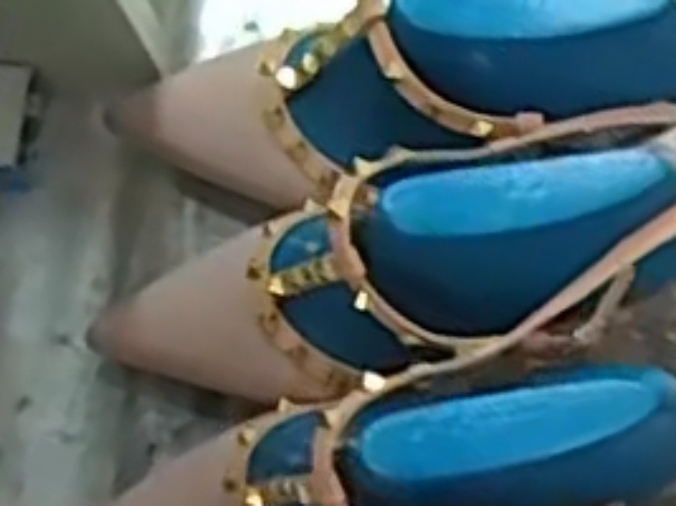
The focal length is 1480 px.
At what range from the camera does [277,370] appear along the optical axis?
617 millimetres

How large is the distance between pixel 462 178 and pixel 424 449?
98 millimetres

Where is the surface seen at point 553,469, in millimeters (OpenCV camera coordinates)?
(76, 76, 514)

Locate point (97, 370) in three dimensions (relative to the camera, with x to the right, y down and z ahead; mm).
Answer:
(-105, 52, 662)

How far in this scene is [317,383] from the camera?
0.608m

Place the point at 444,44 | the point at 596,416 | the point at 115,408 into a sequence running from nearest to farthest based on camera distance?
the point at 596,416, the point at 444,44, the point at 115,408

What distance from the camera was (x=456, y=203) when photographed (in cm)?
52.7

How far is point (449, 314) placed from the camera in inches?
21.40

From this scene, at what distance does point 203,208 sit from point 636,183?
0.746 ft

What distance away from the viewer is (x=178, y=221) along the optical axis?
682mm

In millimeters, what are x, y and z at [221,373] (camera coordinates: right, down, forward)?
(-48, 50, 627)

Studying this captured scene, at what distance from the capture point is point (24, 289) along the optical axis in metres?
0.684

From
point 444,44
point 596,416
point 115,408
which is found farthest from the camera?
point 115,408

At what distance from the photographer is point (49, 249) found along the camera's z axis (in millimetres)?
685

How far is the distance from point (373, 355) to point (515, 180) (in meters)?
0.111

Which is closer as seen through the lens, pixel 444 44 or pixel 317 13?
pixel 444 44

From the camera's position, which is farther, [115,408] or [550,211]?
[115,408]

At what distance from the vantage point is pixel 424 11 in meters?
0.558

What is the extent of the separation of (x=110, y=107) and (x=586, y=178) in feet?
0.815

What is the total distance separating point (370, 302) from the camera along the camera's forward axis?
0.539 metres

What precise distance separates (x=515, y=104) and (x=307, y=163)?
0.346ft

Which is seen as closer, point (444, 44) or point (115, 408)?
point (444, 44)

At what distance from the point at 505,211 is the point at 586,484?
4.02 inches
